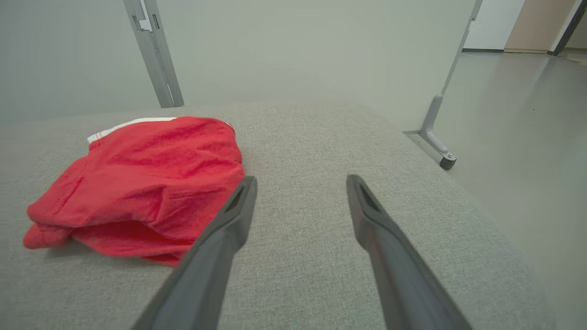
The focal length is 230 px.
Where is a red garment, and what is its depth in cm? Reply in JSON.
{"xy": [137, 196], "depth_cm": 16.6}
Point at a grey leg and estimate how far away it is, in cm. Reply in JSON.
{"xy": [427, 132], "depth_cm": 102.1}
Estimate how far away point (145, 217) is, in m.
0.166
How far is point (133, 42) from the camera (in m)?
0.588
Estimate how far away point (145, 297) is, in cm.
16.9
